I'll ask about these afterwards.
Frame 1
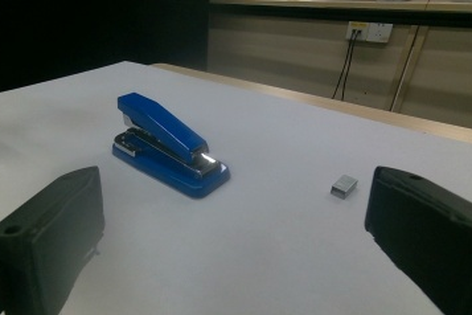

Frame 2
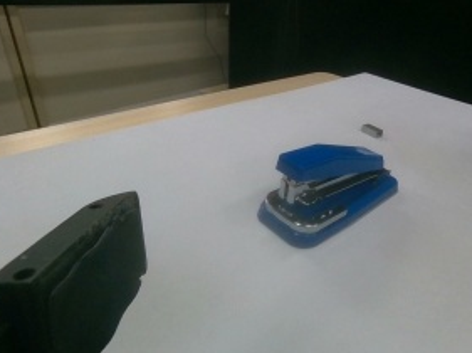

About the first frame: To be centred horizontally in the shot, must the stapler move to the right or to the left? Right.
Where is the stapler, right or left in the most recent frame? Right.
